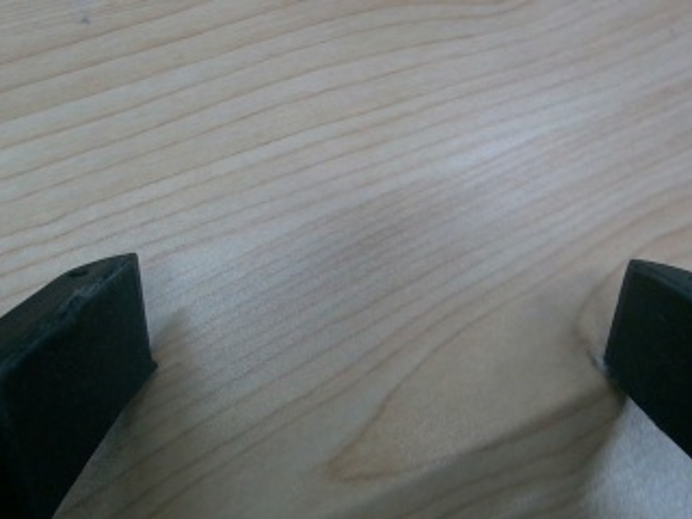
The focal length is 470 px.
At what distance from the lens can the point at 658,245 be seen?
110 millimetres

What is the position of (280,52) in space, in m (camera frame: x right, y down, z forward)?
(-0.019, -0.059, 0.133)

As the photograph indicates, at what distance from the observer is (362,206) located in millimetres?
113

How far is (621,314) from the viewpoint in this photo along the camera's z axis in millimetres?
83

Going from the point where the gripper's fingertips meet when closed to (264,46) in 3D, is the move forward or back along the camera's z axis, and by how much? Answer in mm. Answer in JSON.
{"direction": "forward", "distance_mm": 20}

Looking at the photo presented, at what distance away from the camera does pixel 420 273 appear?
10.6 centimetres

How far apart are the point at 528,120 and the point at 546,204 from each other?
0.026 meters

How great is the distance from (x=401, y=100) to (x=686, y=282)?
8.0cm

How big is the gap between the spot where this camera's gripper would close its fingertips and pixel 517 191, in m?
0.043

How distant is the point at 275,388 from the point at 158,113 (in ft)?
0.259

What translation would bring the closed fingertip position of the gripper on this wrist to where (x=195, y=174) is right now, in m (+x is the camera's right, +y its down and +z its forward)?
(-0.044, -0.029, 0.001)

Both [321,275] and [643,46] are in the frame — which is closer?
[321,275]

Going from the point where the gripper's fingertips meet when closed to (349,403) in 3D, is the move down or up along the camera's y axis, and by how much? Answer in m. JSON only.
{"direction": "down", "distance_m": 0.021}

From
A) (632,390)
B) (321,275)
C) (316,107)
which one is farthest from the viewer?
(316,107)

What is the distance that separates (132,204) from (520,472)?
0.102 m

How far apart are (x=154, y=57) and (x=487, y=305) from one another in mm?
112

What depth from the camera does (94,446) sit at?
6.8cm

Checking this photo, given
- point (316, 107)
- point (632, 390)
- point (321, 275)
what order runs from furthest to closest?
point (316, 107), point (321, 275), point (632, 390)

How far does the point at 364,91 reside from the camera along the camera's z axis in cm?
12.8

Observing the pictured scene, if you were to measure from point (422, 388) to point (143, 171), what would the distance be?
8.4 cm

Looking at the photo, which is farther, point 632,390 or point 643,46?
point 643,46

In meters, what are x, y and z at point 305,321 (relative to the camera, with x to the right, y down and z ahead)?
(-0.009, 0.013, 0.101)

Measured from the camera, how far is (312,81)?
12.9cm

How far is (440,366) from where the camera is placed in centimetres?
9.7

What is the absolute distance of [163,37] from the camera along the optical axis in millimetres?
134

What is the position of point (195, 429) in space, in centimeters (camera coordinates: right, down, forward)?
(-2.9, 3.3, 9.1)

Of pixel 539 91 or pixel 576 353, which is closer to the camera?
pixel 576 353
